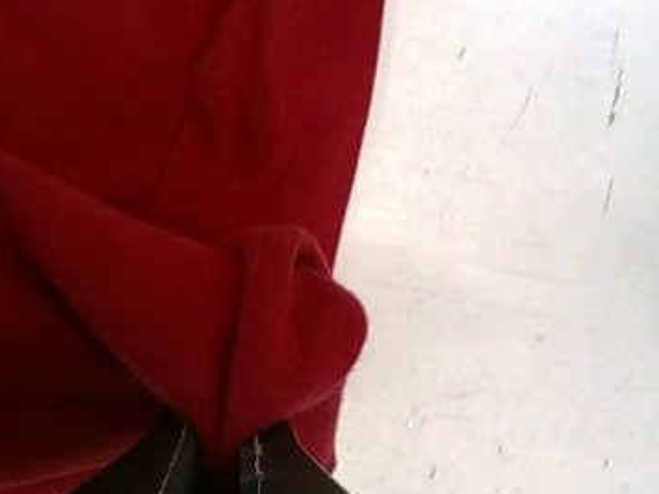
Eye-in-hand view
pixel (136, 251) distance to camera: 128 mm
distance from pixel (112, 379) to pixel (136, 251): 28 mm
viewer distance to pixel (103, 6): 218 mm
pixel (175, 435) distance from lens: 111 mm
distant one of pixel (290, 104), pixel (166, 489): pixel (290, 104)
